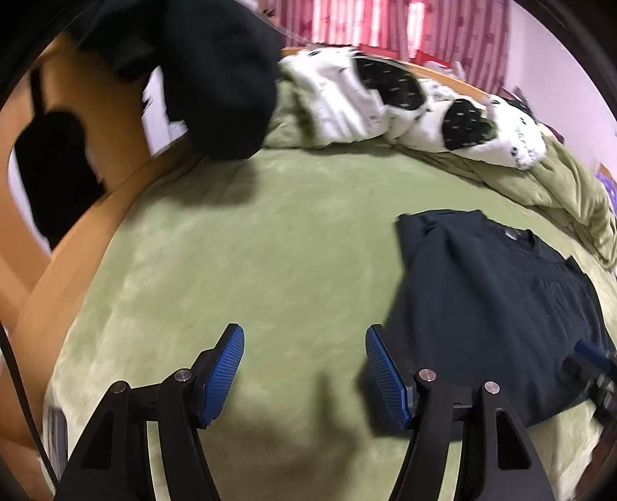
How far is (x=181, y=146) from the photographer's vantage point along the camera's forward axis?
0.38 m

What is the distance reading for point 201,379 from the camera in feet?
0.24

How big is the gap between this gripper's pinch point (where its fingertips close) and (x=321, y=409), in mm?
76

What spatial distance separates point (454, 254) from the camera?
217 millimetres

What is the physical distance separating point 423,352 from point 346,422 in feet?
0.27

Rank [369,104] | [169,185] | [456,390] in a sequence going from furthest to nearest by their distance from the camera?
[369,104], [169,185], [456,390]

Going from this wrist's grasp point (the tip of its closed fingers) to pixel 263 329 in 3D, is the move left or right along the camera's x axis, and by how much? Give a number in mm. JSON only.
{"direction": "left", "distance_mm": 35}

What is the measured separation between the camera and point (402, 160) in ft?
1.51

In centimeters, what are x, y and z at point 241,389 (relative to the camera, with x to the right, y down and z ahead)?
(-4.9, 9.3, 16.0)

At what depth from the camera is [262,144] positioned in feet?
0.96

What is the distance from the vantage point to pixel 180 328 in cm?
18.8

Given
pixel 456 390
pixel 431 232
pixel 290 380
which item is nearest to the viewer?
pixel 456 390

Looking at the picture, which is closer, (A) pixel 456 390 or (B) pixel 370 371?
(A) pixel 456 390

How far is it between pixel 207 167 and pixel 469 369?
482 mm

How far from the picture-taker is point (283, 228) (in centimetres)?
28.4

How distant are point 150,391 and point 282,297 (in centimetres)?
15.9

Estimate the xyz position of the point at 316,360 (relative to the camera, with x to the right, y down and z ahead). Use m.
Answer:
(0.010, 0.075, 0.182)

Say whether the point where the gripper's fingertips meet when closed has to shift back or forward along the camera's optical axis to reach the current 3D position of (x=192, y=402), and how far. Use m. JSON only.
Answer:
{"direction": "back", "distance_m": 0.067}

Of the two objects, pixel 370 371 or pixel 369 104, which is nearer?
pixel 370 371

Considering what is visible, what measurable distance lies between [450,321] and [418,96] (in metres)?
0.45

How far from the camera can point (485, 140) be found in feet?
1.16

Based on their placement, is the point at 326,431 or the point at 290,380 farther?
the point at 290,380

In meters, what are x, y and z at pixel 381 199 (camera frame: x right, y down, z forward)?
(0.118, -0.105, 0.341)

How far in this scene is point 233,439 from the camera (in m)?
0.13

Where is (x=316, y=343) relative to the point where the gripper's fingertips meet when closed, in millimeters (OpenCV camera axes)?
(10, 28, 62)

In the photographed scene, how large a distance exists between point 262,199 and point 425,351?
27.6 centimetres

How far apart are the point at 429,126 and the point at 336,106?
0.22 meters
